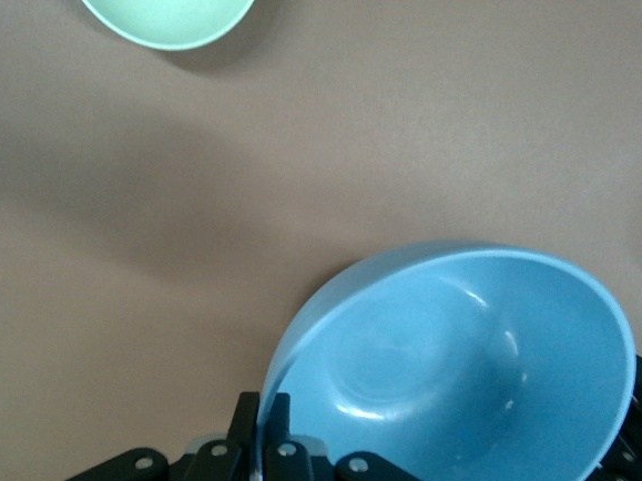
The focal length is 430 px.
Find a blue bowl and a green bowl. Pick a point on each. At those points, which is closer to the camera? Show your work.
Blue bowl: at (472, 362), depth ~ 19.0 cm
Green bowl: at (162, 24), depth ~ 30.9 cm
Compare the depths: 19.0 < 30.9
Closer to the camera: blue bowl
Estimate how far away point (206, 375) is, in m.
0.455
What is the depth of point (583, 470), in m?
0.156
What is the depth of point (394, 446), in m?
0.197
